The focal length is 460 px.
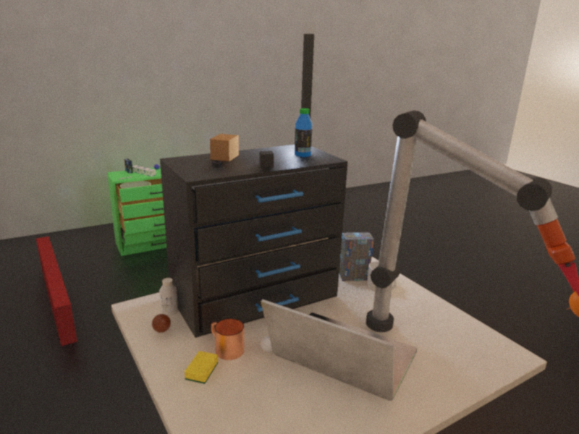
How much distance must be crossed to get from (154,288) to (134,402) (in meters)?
0.95

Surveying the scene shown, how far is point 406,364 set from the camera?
1.28 meters

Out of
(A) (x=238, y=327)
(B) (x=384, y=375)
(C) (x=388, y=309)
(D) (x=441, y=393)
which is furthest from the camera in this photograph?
(C) (x=388, y=309)

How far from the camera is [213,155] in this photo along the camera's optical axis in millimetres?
1408

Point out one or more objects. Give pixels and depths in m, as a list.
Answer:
- mug [229, 343]: 1.275 m
- bottle [168, 298]: 1.462 m
- cube [266, 158]: 1.350 m
- sponge [201, 367]: 1.221 m

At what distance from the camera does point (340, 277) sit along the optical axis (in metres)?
1.75

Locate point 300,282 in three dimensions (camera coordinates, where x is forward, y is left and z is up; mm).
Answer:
(1502, -36, -213)

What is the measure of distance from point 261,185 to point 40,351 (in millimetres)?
1656

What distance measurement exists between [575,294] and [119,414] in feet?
5.63

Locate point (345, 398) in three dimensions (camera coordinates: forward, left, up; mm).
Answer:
(1172, -142, -461)

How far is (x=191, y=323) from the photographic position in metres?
1.40

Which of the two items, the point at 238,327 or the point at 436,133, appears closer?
the point at 436,133

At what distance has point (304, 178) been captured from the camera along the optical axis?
1369 mm

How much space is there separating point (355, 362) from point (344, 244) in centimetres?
60.3

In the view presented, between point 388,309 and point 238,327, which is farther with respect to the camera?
point 388,309

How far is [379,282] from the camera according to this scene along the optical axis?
138.2 cm

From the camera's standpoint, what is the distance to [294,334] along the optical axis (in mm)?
1205

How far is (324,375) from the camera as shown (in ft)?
4.10
